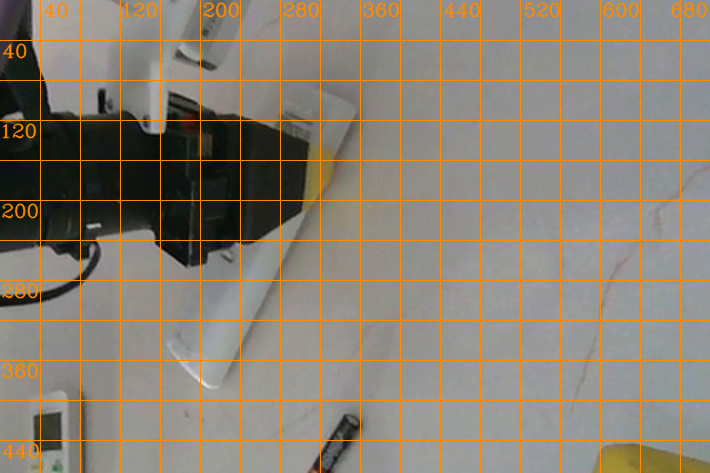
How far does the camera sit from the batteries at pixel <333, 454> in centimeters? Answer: I'd estimate 31.7 cm.
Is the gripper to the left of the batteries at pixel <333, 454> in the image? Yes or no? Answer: Yes
